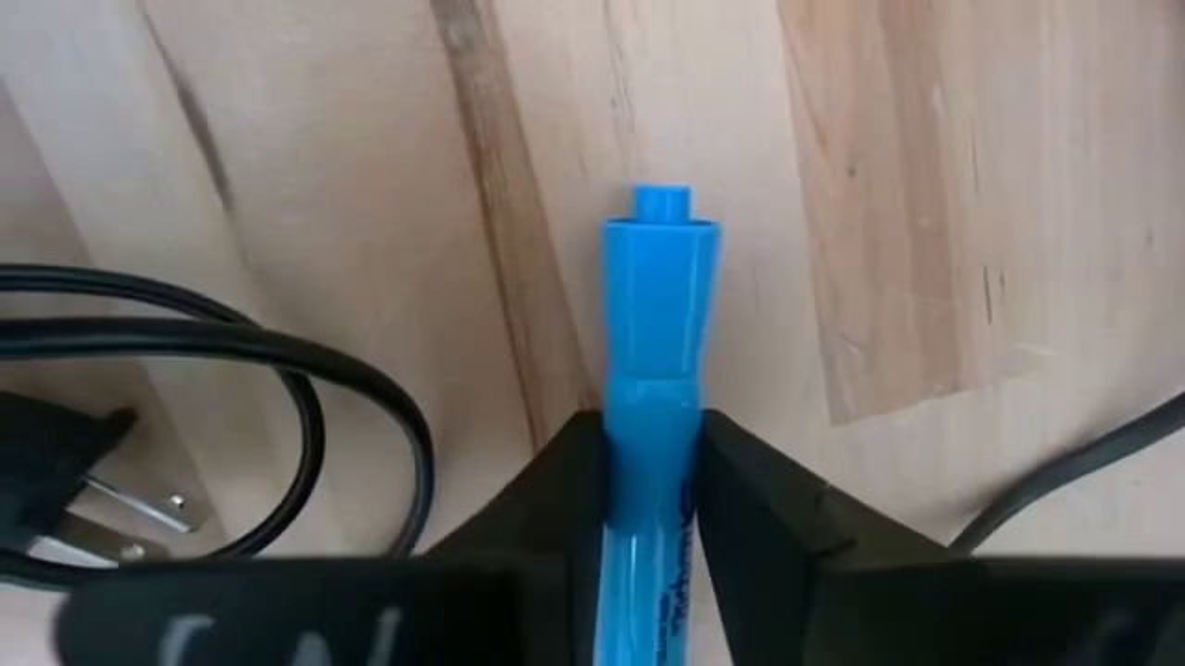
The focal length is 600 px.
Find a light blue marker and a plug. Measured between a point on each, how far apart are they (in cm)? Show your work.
Light blue marker: pixel (652, 298), depth ≈ 8.7 cm
Plug: pixel (74, 485), depth ≈ 8.9 cm
Difference in the image plane ≈ 9.1 cm
Depth difference = 8.9 - 8.7 = 0.2 cm
Distance = sqrt(difference in the image plane^2 + depth difference^2) = sqrt(9.1^2 + 0.2^2) = 9.1 cm
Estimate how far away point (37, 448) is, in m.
0.087
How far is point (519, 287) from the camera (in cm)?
9.8
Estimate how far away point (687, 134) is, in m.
0.096
